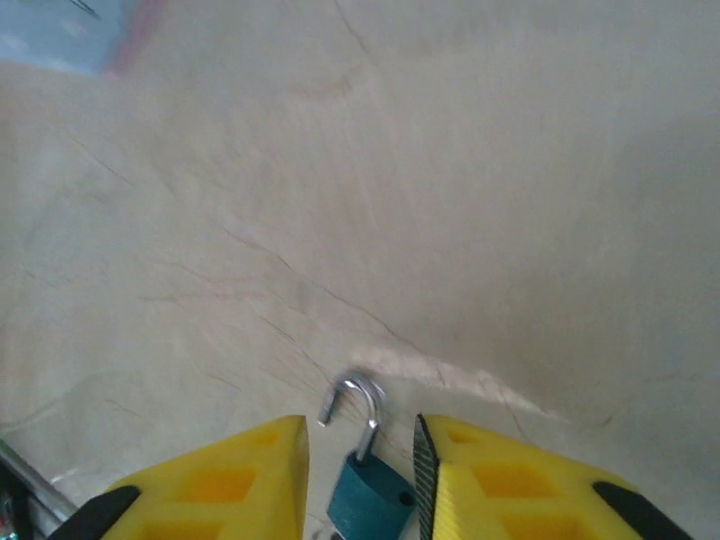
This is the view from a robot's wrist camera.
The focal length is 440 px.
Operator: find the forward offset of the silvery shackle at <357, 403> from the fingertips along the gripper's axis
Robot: 3.6 centimeters
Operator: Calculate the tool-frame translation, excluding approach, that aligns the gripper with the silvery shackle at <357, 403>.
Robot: left 0.1 centimeters and down 2.4 centimeters
